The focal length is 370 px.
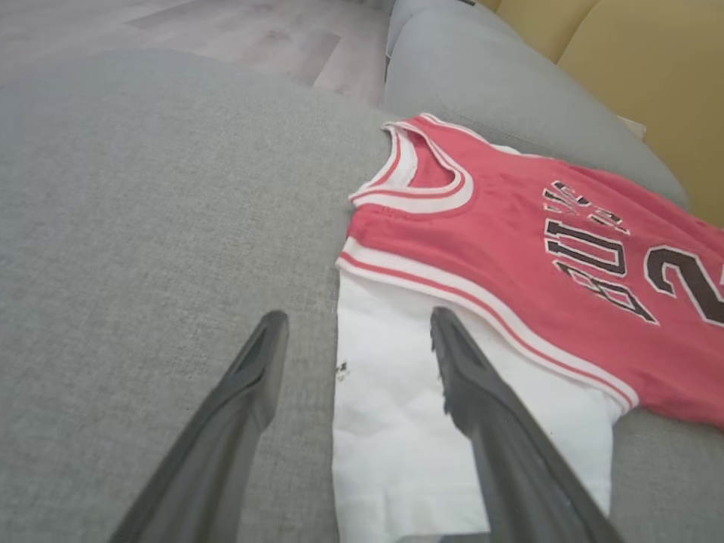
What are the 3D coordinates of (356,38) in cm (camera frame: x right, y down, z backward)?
(-3.4, -137.8, -220.8)

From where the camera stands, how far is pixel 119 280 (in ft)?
0.497

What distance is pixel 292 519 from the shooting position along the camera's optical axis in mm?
114

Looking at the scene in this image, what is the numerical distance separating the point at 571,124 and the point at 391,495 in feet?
2.448

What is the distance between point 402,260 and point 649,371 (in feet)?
0.464

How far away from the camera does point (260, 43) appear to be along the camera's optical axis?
1615mm

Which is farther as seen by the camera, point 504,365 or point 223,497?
point 504,365

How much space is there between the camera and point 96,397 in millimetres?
121

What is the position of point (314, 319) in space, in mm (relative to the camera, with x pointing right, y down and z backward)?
(-22, 22, -165)

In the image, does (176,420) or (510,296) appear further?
(510,296)

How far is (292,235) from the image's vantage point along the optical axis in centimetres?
19.6

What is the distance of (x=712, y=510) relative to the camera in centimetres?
15.7

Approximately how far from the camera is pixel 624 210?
322 mm

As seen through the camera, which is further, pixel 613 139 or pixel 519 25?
pixel 519 25

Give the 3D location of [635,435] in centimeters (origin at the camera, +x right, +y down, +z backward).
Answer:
(13.2, 7.9, -17.1)

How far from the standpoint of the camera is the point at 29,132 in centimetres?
20.8

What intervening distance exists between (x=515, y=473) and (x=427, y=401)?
9.0 cm

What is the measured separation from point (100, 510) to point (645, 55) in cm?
139.0

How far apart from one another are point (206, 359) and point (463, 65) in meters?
0.800

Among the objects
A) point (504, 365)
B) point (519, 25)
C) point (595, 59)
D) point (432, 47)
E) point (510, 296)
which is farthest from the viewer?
point (519, 25)

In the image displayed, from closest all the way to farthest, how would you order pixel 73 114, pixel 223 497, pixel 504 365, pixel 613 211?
pixel 223 497 < pixel 504 365 < pixel 73 114 < pixel 613 211

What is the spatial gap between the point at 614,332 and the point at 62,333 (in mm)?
264

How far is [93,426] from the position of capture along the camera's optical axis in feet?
0.377
